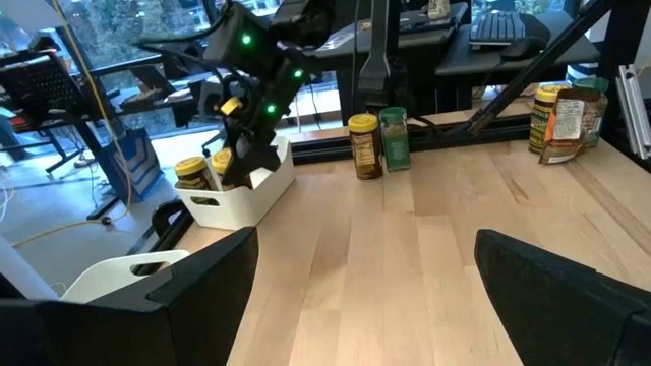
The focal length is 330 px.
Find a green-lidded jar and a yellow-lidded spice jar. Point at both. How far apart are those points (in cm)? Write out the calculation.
Green-lidded jar: pixel (394, 113), depth ≈ 54.7 cm
Yellow-lidded spice jar: pixel (362, 122), depth ≈ 54.2 cm
Offset across the image ≈ 5.5 cm
Depth offset = 54.7 - 54.2 = 0.5 cm
Straight-line distance = √(offset across the image² + depth offset²) = √(5.5² + 0.5²) = 5.5 cm
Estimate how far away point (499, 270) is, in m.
0.092
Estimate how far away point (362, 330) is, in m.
0.341
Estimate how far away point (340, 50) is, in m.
0.967
